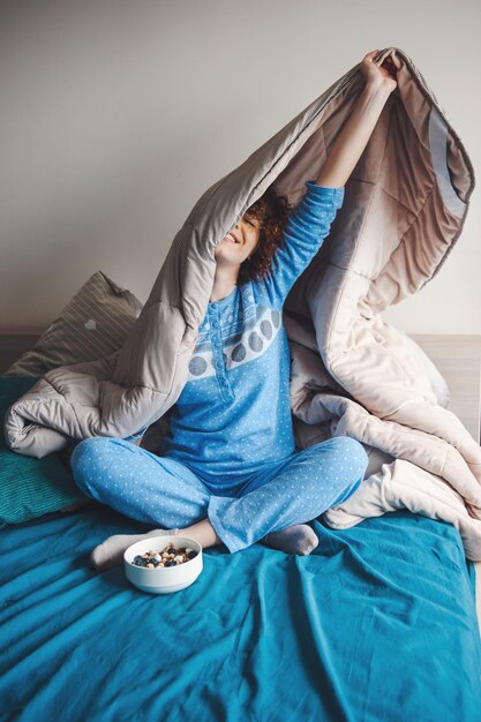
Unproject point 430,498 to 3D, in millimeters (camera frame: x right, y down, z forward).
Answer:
(397, 288, 1453)

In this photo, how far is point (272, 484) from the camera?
4.57ft

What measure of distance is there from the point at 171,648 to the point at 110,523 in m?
0.50

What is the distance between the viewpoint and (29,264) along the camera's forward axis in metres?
2.20

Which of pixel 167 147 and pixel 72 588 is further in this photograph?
pixel 167 147

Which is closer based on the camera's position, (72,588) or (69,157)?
(72,588)

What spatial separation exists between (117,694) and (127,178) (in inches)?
60.6

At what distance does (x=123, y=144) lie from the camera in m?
2.07

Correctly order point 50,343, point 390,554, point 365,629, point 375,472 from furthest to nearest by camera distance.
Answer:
point 50,343
point 375,472
point 390,554
point 365,629

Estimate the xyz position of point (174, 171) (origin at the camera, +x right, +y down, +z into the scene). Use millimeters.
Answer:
(-193, -557, 2045)

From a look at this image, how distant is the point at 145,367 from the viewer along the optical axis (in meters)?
1.50

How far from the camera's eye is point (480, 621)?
1314 mm

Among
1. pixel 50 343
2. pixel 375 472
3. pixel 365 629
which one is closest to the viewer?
pixel 365 629

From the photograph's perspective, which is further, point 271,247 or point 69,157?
point 69,157

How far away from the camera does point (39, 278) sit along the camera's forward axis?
2207 millimetres

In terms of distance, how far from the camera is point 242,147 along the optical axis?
6.49 feet

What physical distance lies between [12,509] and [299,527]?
58cm

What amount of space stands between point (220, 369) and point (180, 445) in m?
0.20

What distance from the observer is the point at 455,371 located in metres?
1.92

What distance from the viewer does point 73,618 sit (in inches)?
42.7

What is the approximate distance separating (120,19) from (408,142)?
96 centimetres

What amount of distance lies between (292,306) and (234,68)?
2.34 ft

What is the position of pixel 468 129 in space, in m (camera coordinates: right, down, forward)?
(0.61, -0.62, 1.85)
